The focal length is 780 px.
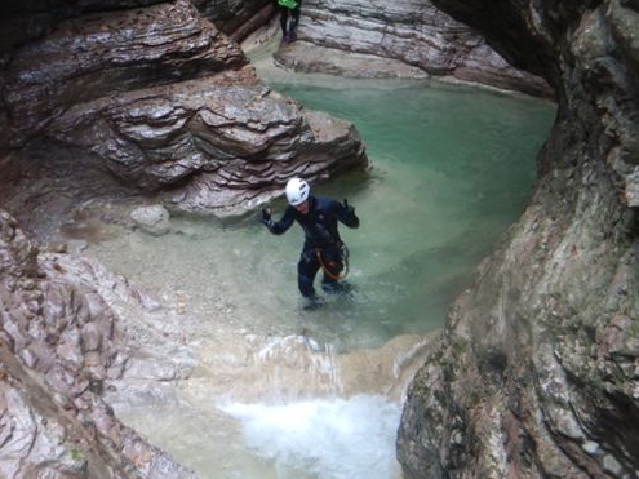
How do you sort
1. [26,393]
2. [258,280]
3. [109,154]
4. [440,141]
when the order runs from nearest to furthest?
1. [26,393]
2. [258,280]
3. [109,154]
4. [440,141]

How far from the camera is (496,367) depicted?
538 cm

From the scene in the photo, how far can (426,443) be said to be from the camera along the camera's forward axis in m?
6.17

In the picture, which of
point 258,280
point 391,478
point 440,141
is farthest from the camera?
point 440,141

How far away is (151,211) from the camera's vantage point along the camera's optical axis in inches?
400

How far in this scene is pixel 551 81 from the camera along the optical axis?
924 centimetres

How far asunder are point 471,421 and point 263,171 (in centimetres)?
583

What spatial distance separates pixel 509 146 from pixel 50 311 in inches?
324

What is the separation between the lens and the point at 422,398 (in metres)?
6.29

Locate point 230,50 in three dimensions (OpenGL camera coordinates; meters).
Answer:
(-1.34, 2.84, -11.58)

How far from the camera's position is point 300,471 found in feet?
21.2

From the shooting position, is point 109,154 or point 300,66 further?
point 300,66

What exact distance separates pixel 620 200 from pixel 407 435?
286 cm

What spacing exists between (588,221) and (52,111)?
25.8 feet

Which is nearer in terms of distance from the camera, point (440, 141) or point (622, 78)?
point (622, 78)

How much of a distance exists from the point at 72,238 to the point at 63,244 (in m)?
0.32

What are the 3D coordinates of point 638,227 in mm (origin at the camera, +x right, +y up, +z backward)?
(1727, 65, -4210)

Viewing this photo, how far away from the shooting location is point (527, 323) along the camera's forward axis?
5.05 metres

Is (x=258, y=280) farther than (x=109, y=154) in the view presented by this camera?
No

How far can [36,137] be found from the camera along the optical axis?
10.4m

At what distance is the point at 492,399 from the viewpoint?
17.4 ft

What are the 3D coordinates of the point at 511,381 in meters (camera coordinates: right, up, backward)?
(1.25, -0.92, -5.10)

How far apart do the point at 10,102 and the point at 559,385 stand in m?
8.39
